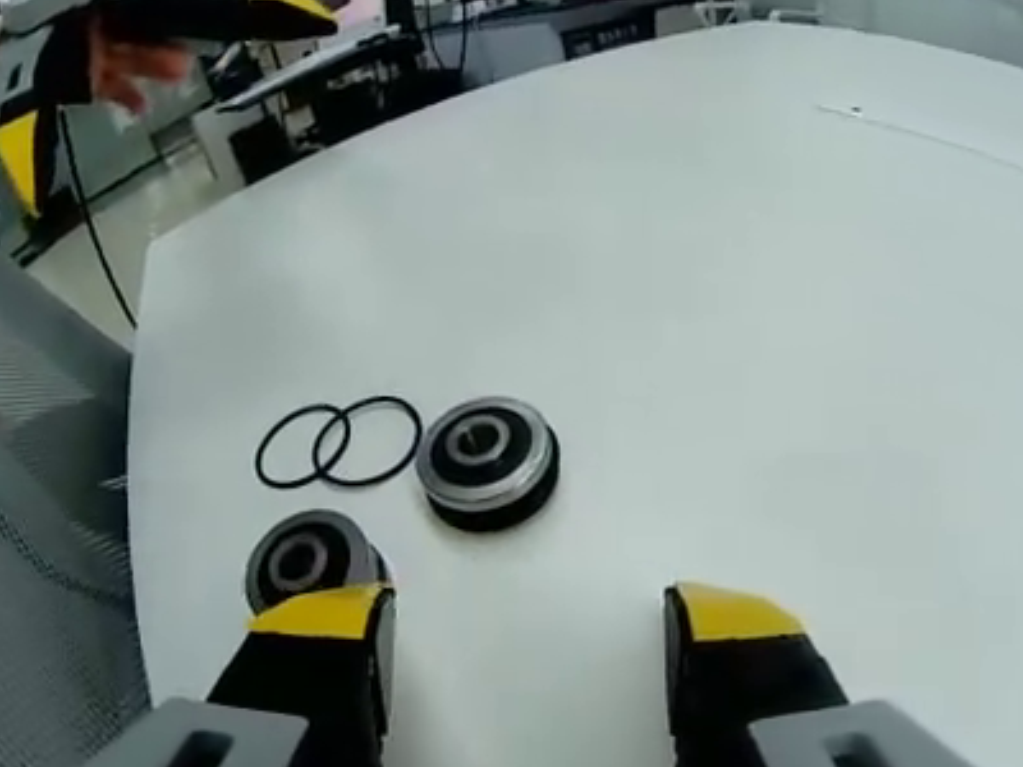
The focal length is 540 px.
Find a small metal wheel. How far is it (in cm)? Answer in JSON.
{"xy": [492, 456], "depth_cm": 15.1}
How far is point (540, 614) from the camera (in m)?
0.128
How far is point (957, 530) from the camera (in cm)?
10.8
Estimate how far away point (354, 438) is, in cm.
19.9
